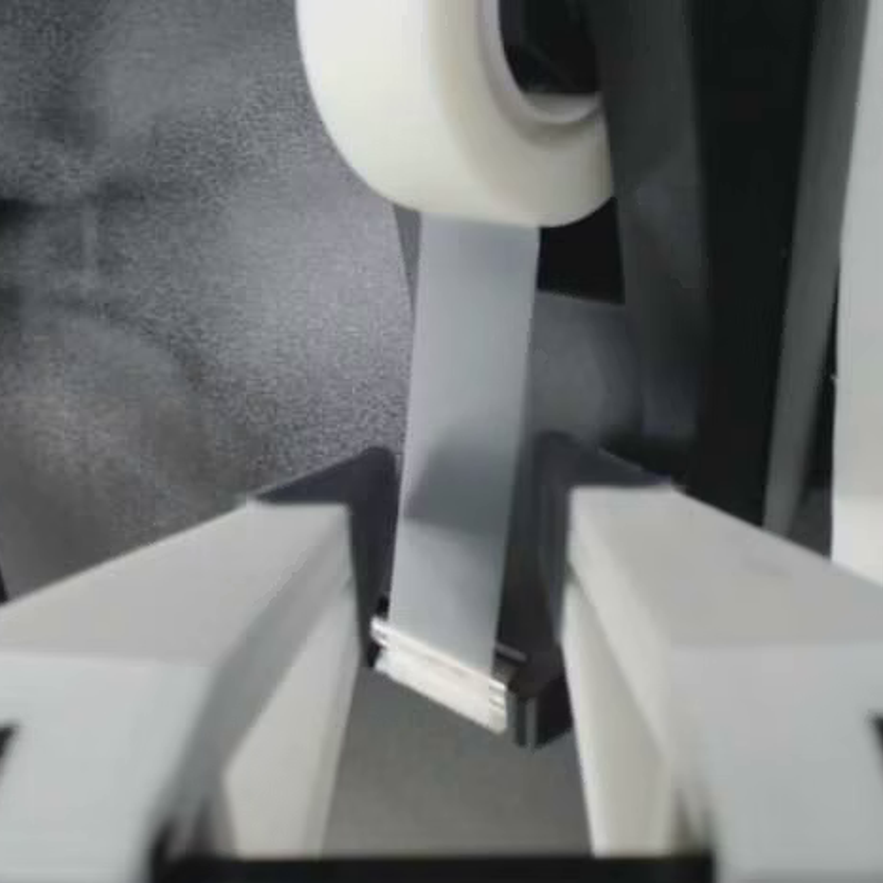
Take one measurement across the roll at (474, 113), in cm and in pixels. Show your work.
Physical size ≈ 3.5 cm
Endpoints: (321, 113), (601, 113)
Size in pixels = 601 - 321 = 280 px
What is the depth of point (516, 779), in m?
0.27
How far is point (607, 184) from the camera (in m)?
0.15
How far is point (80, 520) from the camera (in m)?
0.38
